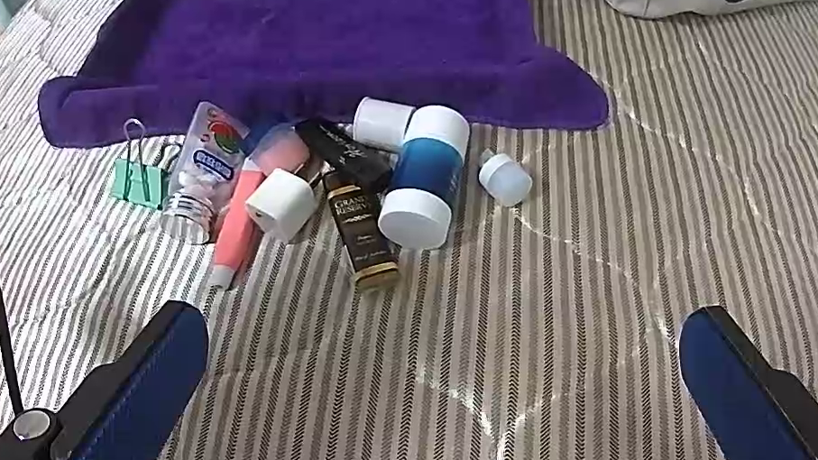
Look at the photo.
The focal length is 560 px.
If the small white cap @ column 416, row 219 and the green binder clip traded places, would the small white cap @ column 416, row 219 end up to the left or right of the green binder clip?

Left.

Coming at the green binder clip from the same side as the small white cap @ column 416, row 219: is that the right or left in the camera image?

Right.

